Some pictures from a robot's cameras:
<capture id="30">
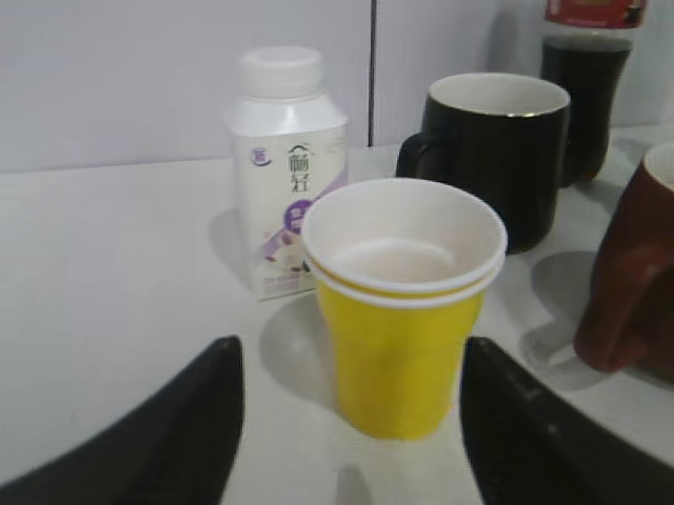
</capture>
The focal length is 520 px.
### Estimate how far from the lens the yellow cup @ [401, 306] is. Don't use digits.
Fifteen centimetres.

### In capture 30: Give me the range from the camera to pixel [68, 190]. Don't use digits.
Thirty-nine centimetres.

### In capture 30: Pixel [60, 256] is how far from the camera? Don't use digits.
Thirty-one centimetres.

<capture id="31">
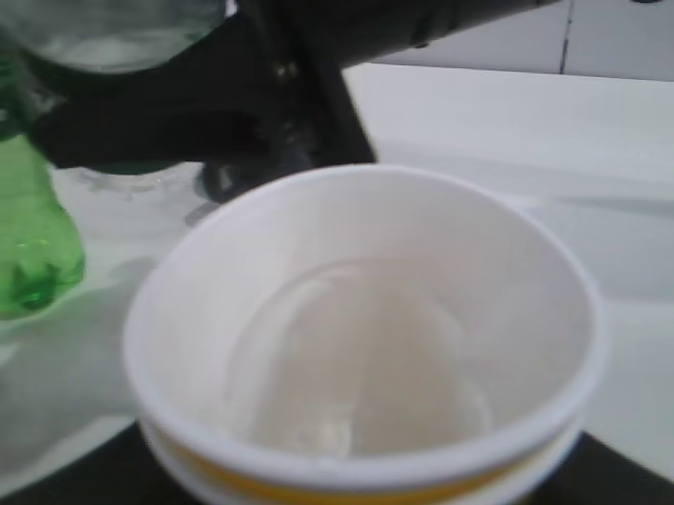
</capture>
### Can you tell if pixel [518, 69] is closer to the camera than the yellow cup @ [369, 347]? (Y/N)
N.

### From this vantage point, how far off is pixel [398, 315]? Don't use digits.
Twelve centimetres.

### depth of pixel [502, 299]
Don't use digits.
Ten centimetres.

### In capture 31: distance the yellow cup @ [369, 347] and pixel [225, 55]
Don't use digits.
Ten centimetres.

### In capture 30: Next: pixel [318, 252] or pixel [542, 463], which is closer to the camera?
Pixel [542, 463].

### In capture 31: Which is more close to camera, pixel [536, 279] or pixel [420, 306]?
Pixel [536, 279].

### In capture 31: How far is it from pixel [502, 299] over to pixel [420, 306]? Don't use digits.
Two centimetres.

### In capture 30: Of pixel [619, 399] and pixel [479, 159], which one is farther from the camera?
Pixel [479, 159].

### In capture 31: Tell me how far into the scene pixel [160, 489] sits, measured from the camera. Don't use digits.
Six centimetres.

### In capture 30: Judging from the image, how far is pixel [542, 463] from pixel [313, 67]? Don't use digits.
Twenty centimetres.

